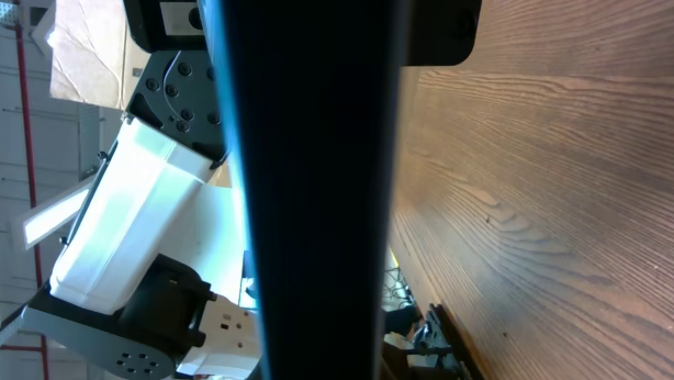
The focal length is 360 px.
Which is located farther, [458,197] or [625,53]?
[458,197]

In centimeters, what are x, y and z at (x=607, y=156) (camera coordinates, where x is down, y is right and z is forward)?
(-3.0, 23.9, 31.5)

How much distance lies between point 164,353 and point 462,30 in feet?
0.988

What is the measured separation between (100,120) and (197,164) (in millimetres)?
3044

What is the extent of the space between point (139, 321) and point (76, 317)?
4.3cm

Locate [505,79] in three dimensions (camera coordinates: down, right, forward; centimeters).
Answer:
(-15.1, 23.0, 48.7)

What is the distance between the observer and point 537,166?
400mm

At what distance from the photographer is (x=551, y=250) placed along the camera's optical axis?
1.189ft

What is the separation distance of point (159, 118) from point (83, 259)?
0.129m

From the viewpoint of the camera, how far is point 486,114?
0.520m

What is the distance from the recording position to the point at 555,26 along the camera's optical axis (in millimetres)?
405

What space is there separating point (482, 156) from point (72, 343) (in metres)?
0.506

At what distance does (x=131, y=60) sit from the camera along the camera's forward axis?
75.1 cm

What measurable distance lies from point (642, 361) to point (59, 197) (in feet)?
9.601

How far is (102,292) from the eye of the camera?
253mm

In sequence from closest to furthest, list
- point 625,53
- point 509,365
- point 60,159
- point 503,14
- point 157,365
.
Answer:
point 157,365 < point 625,53 < point 509,365 < point 503,14 < point 60,159

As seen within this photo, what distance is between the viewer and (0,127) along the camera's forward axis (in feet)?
8.130

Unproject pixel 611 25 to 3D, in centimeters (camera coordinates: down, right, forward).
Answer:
(-15.3, 25.6, 33.1)

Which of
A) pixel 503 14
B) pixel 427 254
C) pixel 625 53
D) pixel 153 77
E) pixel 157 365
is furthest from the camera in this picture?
pixel 427 254

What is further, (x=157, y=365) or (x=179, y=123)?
(x=157, y=365)

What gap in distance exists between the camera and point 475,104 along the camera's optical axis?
557 millimetres

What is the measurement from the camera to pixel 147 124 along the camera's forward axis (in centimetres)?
18.9

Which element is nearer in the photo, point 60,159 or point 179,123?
point 179,123
